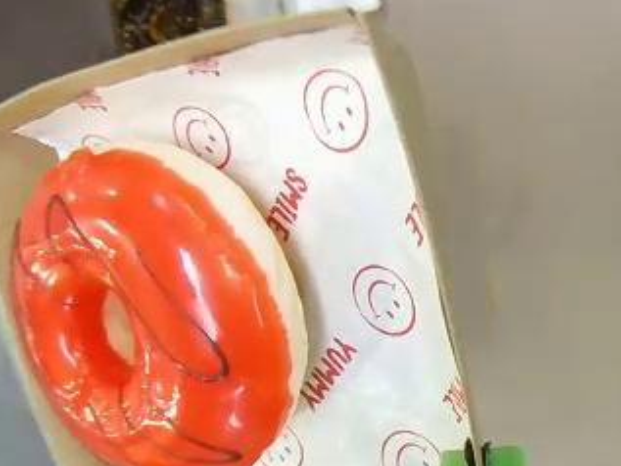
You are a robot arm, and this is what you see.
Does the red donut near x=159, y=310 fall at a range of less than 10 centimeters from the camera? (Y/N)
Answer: N
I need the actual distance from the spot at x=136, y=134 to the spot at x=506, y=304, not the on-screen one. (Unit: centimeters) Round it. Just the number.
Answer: 39
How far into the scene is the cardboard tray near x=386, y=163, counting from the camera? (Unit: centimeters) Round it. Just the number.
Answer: 15
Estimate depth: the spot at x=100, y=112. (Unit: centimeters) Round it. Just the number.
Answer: 18
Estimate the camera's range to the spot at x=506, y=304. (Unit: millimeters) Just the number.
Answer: 504
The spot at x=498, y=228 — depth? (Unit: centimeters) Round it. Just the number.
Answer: 49
